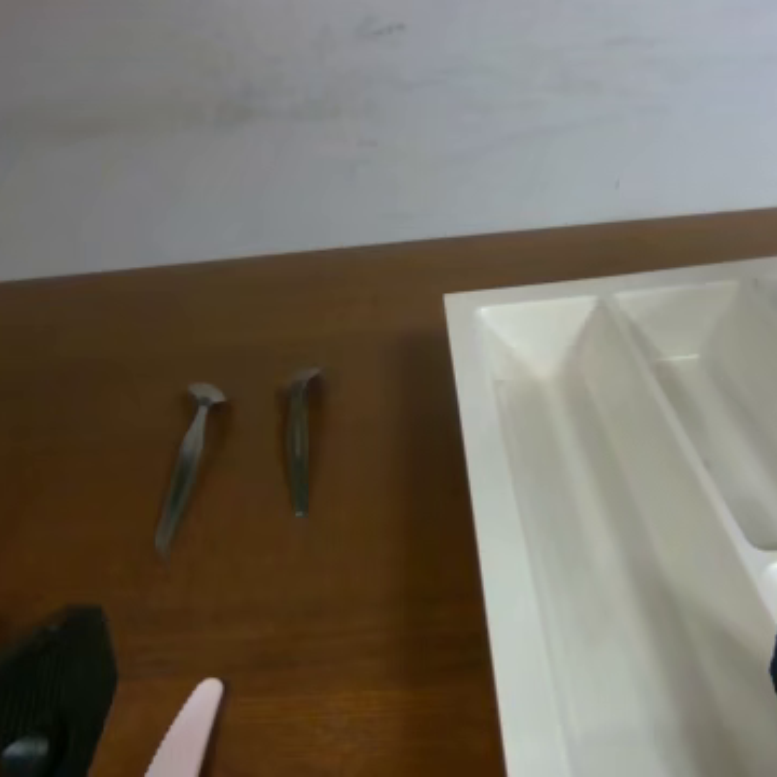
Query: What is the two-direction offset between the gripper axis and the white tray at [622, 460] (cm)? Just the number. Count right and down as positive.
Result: [9.0, 12.0]
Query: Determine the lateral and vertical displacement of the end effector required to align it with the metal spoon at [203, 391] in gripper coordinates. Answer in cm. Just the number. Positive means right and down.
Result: [-15.3, 12.1]
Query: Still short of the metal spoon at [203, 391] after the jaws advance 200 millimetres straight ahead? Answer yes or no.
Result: Yes
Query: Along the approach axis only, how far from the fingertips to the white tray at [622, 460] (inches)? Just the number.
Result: 9.4
